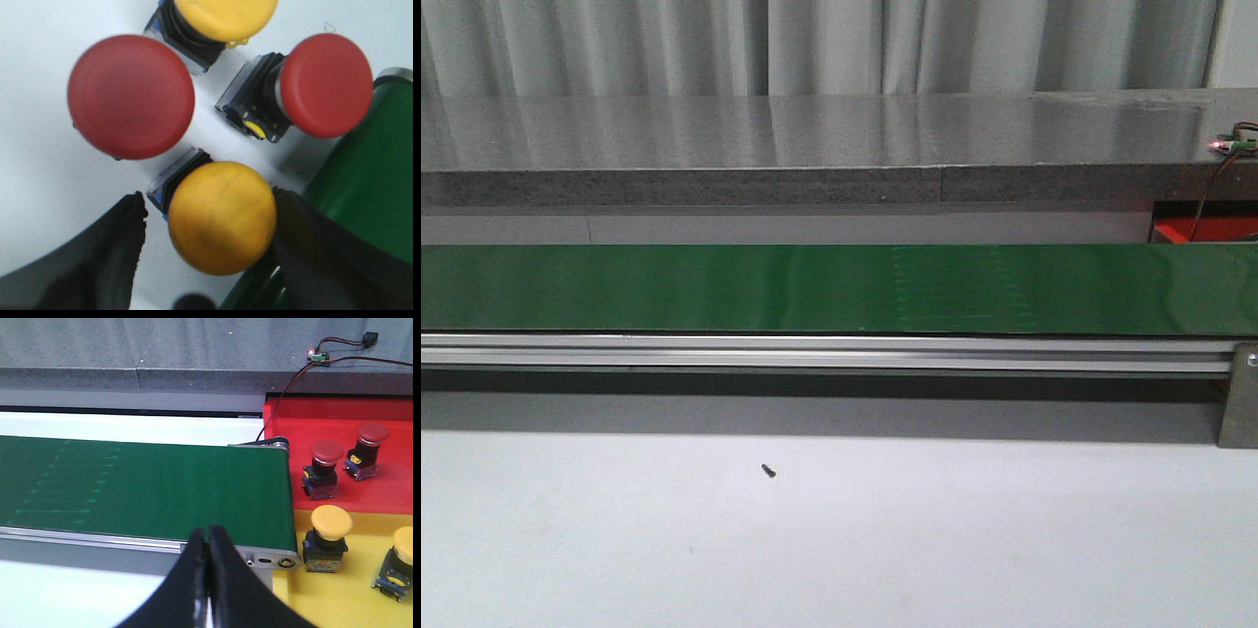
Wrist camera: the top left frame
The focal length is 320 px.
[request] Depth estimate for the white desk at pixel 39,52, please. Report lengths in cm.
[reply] 15.6
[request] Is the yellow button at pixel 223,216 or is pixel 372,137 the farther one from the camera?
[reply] pixel 372,137
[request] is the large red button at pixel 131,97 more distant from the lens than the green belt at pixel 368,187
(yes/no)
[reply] No.
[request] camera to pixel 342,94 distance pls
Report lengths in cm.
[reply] 11.6
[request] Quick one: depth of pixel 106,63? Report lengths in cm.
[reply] 9.3
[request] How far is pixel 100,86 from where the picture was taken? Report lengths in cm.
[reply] 9.3
